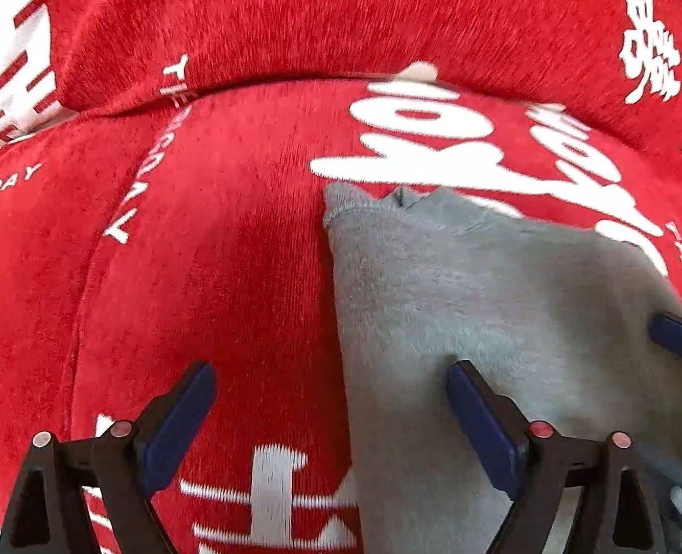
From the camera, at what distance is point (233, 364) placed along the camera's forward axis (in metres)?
0.147

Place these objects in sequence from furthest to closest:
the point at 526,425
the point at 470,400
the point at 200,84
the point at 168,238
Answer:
the point at 200,84 → the point at 168,238 → the point at 470,400 → the point at 526,425

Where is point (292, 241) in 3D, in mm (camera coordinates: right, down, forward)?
(-28, -20, 180)

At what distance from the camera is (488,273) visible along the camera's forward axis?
141 mm

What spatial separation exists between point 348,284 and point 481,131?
0.218 meters

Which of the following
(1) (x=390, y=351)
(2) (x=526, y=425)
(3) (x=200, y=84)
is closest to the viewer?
(2) (x=526, y=425)

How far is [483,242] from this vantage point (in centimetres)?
15.3

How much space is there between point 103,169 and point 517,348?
0.359 meters

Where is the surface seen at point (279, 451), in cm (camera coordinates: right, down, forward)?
(-2.8, 8.2, 12.9)

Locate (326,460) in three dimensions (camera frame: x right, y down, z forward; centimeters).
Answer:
(-0.6, 8.5, 12.8)

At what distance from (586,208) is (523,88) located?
0.155m

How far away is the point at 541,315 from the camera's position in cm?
13.0

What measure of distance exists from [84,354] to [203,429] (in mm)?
111

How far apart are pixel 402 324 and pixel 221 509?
0.126 metres

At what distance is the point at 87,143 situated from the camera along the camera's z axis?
242 millimetres

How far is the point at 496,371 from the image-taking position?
0.111 m

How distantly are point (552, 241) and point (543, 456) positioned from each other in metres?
0.134

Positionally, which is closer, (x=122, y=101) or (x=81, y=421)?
(x=81, y=421)

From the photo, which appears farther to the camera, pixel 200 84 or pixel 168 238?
pixel 200 84

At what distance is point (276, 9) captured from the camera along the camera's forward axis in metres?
0.189

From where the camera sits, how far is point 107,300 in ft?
0.557

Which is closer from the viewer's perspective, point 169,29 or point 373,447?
point 373,447

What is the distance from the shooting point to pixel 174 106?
28.5cm
